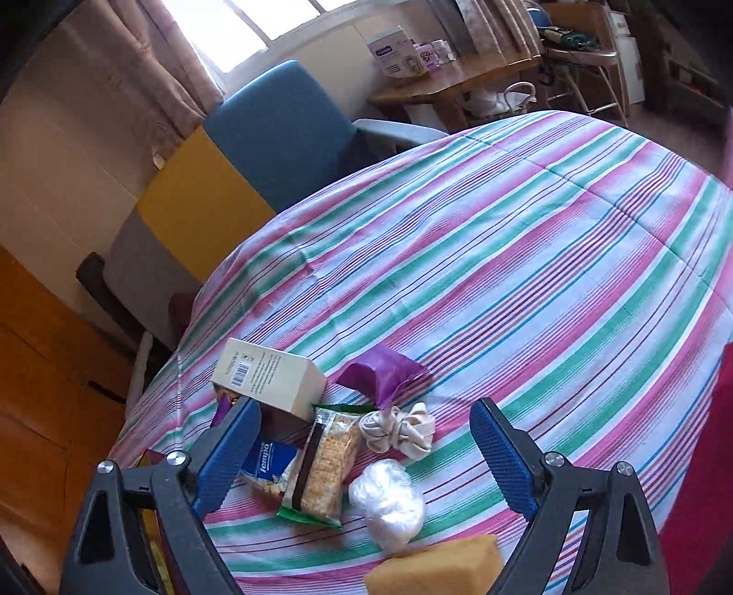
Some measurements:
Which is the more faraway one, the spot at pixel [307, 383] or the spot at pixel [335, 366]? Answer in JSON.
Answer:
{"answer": "spot at pixel [335, 366]"}
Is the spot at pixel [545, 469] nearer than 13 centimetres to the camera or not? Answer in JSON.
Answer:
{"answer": true}
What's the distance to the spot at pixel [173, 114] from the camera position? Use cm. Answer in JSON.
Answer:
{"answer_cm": 61.8}
